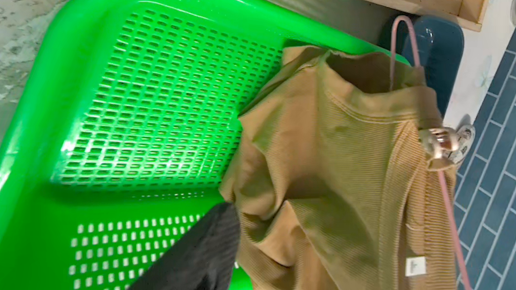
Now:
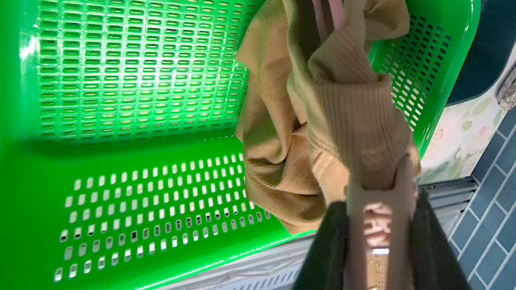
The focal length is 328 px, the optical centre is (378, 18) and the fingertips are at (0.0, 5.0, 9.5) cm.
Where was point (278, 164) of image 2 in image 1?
[265, 222]
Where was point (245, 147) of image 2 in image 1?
[236, 202]
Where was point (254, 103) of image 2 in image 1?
[247, 161]
